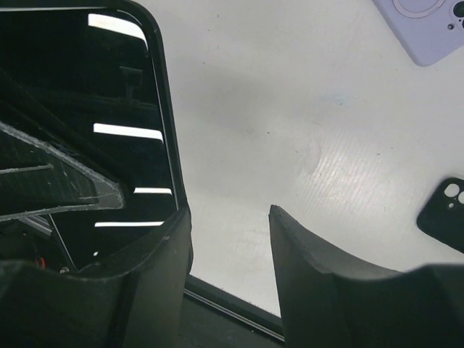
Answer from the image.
Q1. Should you shift left or right to be lined up with the lavender case at pixel (428, 25)?
A1. Right.

Q2. Question for the scene: gripper goes 60 centimetres ahead in its facing direction — is the lavender case at pixel (428, 25) still beyond it?
A2. Nope.

